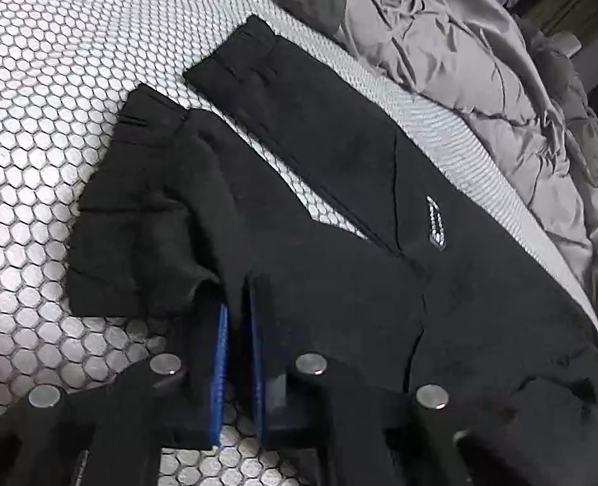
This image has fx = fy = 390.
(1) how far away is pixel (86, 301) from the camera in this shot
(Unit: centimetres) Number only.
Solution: 12.7
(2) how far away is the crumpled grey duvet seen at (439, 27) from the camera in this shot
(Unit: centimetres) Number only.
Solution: 61.6
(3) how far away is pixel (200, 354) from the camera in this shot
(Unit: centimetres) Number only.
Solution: 8.6
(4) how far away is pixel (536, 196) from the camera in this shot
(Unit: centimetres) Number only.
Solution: 71.0
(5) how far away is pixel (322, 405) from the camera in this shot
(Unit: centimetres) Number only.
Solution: 7.5
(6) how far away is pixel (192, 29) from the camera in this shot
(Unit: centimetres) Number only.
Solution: 28.7
